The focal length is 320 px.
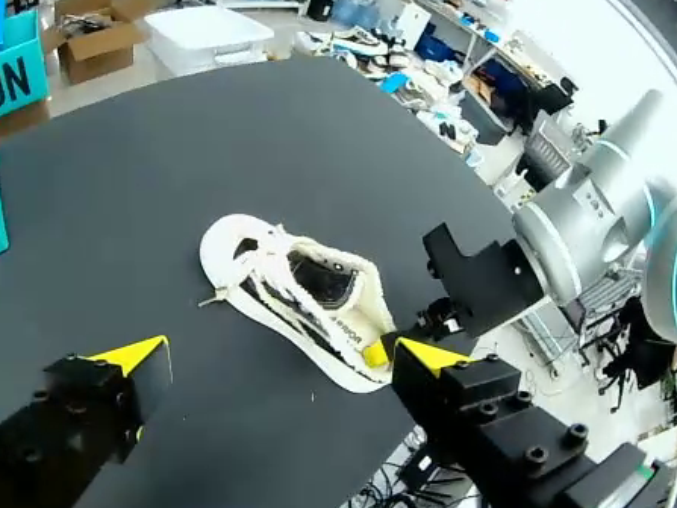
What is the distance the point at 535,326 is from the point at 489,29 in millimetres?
3969

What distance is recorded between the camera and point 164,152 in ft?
1.294

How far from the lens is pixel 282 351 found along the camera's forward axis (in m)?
0.330

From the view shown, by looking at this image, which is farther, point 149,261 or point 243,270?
point 149,261

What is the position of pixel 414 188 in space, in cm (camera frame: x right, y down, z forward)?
(14.1, -11.6, 56.7)

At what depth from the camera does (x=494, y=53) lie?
3268 millimetres

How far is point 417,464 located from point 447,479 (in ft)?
0.436

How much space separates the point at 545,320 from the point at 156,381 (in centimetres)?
191.0

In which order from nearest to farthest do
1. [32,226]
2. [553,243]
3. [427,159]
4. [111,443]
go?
[111,443] → [553,243] → [32,226] → [427,159]

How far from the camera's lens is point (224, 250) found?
0.310 m

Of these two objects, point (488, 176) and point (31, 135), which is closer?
point (31, 135)

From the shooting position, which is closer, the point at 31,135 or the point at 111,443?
the point at 111,443

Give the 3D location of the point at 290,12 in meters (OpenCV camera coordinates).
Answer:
(-0.427, -2.681, 2.811)

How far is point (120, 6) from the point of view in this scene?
128.6cm

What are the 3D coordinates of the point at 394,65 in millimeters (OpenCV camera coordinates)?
(297, -868, 1309)

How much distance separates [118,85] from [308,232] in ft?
6.042

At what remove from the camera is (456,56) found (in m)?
3.538

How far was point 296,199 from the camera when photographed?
0.444 meters

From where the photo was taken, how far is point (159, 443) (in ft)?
0.753

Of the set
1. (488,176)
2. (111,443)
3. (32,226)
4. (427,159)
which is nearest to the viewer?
(111,443)

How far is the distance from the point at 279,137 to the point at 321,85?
24.8 cm

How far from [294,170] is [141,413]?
43.3 centimetres

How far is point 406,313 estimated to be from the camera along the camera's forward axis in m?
0.420
